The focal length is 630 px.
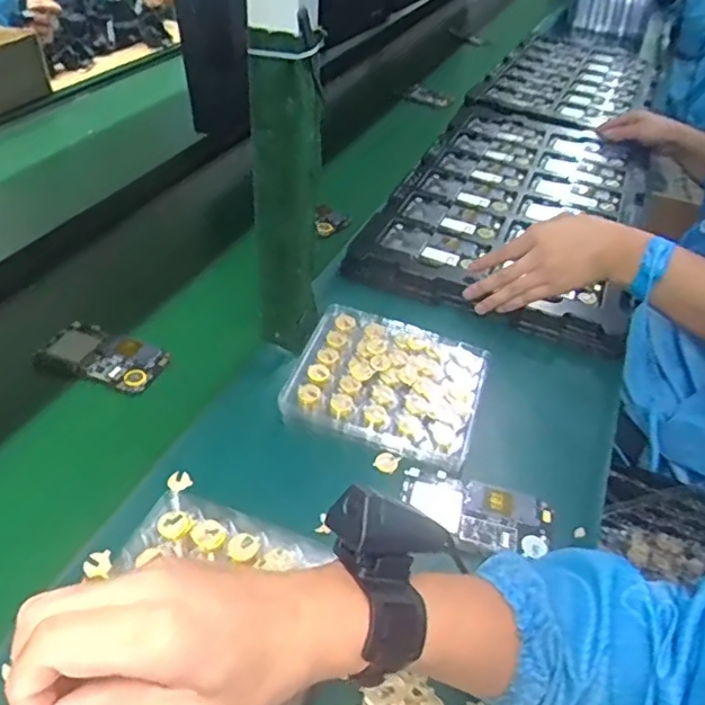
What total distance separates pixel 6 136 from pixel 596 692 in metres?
1.110

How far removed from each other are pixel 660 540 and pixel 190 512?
538 millimetres

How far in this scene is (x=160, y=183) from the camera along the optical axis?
0.925 metres

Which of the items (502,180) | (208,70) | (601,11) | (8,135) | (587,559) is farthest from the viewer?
(601,11)

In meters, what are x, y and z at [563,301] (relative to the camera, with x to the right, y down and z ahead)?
(0.236, -0.057, 0.708)

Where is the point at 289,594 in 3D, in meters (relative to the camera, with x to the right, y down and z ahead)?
(-0.032, 0.122, 0.319)

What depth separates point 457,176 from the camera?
92.9 cm

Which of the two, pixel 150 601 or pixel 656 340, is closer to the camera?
pixel 150 601

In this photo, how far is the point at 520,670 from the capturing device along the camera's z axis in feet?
1.196

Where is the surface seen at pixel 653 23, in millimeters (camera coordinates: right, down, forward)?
(743, -812, 1559)

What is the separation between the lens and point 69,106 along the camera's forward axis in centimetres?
110.8

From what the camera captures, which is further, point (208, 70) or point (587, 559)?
point (208, 70)

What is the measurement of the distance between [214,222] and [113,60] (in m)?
0.566

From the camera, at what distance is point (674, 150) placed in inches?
41.44

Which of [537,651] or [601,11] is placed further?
[601,11]

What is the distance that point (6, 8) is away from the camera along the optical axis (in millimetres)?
1316

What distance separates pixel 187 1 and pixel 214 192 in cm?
24.6

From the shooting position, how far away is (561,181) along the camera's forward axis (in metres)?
0.968

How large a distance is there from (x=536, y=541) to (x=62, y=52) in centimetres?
116.7

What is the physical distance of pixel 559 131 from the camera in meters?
1.101

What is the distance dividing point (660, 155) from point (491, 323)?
1.869 feet

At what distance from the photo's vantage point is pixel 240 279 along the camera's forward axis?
28.24 inches

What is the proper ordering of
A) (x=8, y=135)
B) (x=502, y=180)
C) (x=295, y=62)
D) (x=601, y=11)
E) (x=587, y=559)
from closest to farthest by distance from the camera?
(x=587, y=559)
(x=295, y=62)
(x=502, y=180)
(x=8, y=135)
(x=601, y=11)
